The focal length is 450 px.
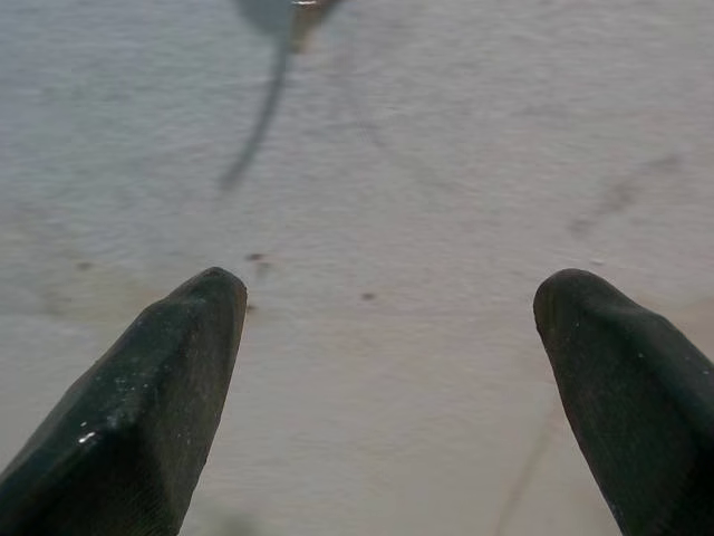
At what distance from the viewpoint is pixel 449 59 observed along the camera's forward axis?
0.451 ft

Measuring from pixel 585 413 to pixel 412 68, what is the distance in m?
0.107

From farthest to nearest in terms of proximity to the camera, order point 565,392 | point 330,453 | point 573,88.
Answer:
1. point 330,453
2. point 573,88
3. point 565,392

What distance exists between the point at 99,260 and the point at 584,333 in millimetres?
166

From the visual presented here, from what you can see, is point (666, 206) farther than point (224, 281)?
Yes

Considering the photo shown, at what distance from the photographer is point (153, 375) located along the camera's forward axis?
6.1 cm

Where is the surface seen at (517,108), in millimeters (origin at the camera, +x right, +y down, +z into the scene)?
(53, -50, 147)

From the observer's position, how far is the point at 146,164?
0.150 m

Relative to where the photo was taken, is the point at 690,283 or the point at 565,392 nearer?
the point at 565,392

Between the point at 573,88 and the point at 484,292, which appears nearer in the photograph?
the point at 573,88

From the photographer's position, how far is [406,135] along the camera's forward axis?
0.492 ft

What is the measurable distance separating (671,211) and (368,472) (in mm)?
199

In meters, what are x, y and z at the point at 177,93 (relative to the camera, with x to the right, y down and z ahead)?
(-0.055, -0.052, 0.138)

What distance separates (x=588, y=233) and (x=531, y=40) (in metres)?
0.079

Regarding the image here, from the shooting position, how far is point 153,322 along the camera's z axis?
72 millimetres

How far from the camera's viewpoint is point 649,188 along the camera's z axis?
0.166 metres

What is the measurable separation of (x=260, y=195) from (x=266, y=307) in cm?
5.1

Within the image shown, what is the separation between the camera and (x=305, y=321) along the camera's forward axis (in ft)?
0.634

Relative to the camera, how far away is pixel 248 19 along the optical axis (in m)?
0.129

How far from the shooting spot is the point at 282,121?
0.476ft

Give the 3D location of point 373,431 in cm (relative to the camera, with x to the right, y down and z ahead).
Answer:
(0.9, 9.0, 23.6)

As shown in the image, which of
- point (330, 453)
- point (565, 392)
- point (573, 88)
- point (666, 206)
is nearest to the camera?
point (565, 392)

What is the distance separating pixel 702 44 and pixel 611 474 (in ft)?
0.449
